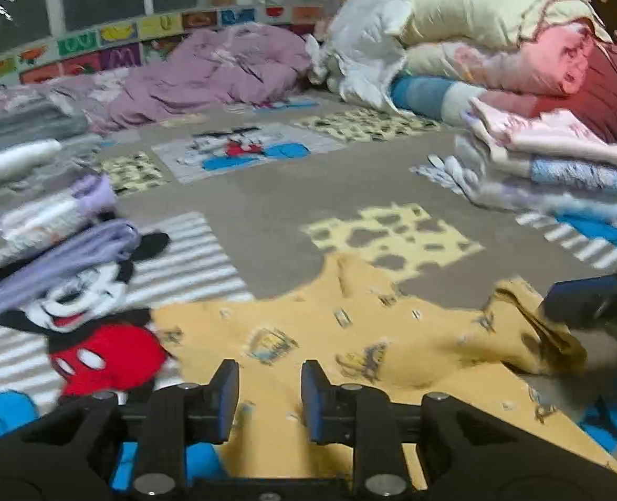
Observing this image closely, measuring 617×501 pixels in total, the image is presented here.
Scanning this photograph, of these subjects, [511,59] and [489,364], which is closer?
[489,364]

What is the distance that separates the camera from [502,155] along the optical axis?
1.241 feet

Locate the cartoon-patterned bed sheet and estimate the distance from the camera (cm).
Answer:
(269,234), 38.7 cm

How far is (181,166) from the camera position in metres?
0.635

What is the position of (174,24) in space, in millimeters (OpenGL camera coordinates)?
(-521, 941, -1340)

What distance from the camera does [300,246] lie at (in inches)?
14.32

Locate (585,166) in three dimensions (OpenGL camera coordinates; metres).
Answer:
(0.319, 0.101, -0.358)

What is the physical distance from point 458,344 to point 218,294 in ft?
0.605

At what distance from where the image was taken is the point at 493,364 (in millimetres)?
208

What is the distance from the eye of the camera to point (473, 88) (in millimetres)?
744

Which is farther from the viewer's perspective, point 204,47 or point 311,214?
point 204,47

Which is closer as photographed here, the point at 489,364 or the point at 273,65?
the point at 489,364

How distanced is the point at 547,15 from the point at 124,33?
1.440 m

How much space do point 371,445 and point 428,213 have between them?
1.239 ft

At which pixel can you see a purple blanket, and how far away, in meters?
[216,66], 1.295 meters

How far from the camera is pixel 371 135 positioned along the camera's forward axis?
73.6 cm

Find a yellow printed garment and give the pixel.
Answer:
(374, 339)

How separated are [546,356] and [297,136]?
2.131 feet

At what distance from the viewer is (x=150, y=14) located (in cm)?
128.7

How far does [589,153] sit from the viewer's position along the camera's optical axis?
1.147 feet
